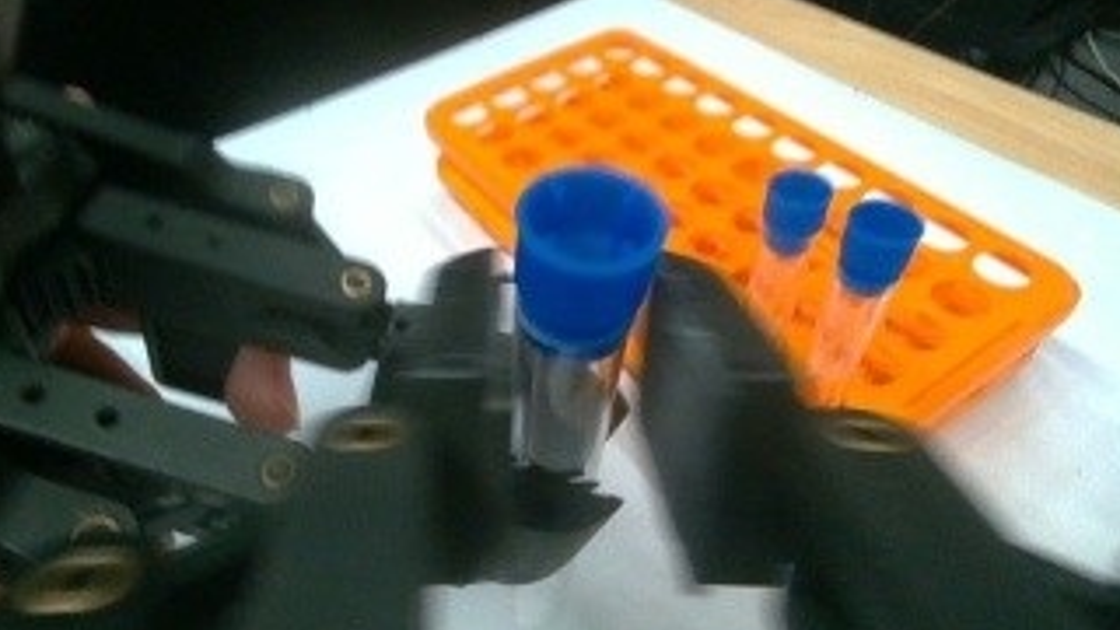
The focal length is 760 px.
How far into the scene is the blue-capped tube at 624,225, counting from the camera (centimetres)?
Roughly 7.3 centimetres.
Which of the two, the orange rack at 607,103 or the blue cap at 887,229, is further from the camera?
The orange rack is deeper.
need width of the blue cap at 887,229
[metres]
Around 0.014 metres across.
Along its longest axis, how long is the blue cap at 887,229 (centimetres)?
Looks like 2.1 centimetres.
